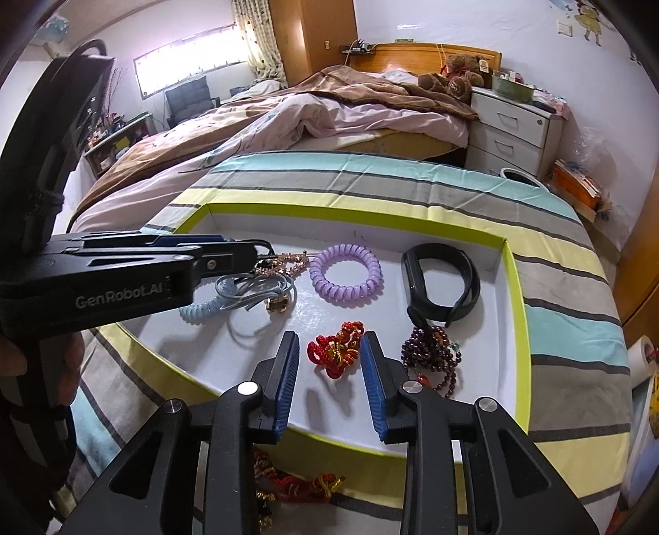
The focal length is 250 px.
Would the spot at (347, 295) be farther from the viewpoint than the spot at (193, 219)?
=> no
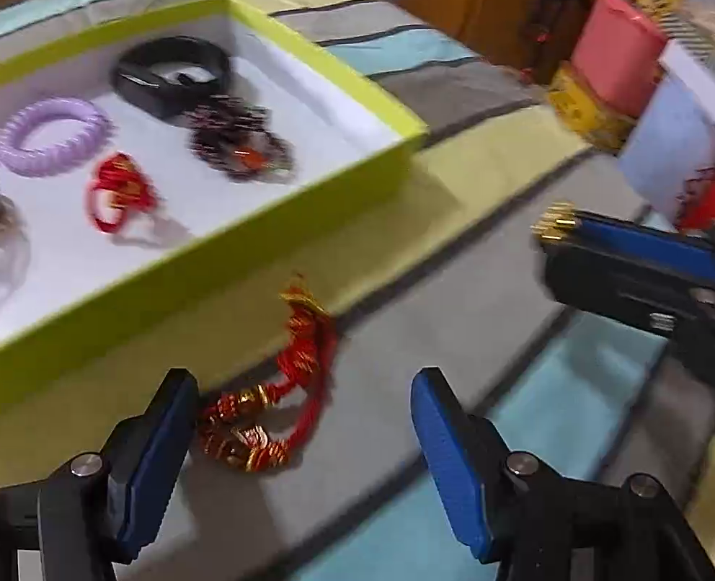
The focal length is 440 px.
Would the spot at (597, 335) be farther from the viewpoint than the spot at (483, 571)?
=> yes
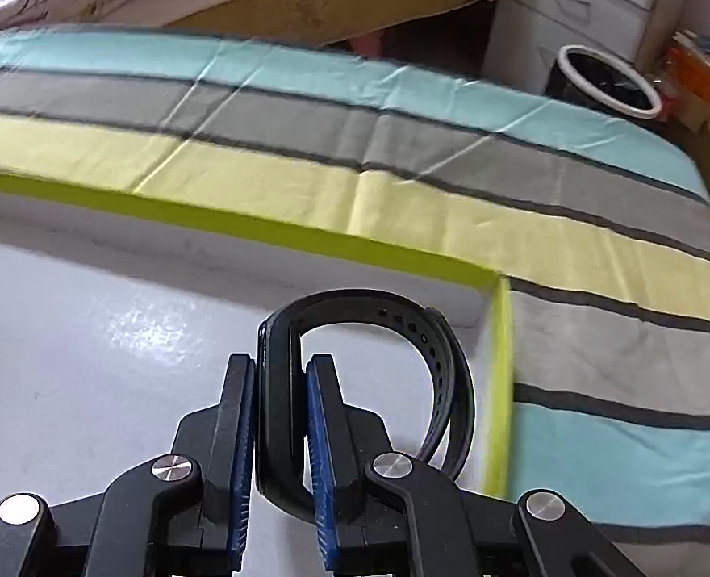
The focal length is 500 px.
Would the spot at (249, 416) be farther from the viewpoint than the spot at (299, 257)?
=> no
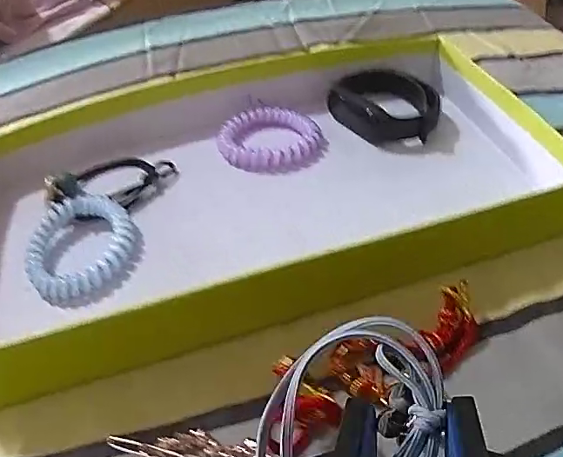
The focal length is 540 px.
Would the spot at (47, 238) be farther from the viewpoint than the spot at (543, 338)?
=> yes
